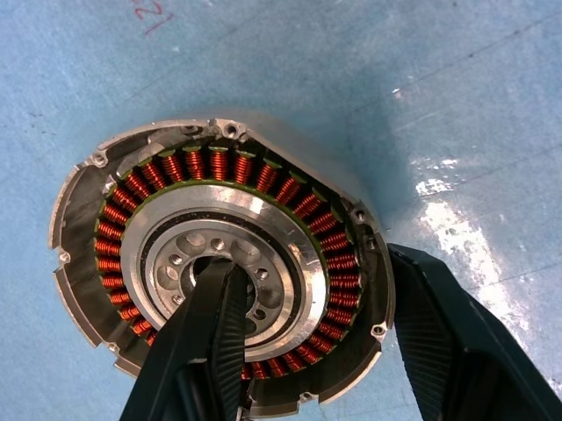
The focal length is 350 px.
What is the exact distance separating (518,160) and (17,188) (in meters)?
0.183

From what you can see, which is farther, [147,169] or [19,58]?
[19,58]

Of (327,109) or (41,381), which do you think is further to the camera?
(41,381)

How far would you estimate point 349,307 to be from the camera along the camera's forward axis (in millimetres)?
99

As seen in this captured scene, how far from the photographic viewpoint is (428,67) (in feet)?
0.315

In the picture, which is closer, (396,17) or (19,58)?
(396,17)

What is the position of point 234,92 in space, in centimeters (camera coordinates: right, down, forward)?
(-1.4, -3.7, 10.7)

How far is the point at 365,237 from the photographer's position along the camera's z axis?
0.311 feet

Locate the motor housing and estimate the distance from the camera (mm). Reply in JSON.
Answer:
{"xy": [218, 227], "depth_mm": 92}

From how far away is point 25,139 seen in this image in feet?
0.426

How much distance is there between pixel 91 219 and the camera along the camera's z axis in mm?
109

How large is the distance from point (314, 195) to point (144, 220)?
0.155ft

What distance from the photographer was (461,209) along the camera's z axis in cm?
11.1

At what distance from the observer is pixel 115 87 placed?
0.114 meters

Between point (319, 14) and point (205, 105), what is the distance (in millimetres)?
42

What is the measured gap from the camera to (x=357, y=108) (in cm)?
10.4

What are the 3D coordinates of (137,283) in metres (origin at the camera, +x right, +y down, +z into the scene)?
(-0.043, 0.021, 0.103)

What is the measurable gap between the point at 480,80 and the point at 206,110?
78mm
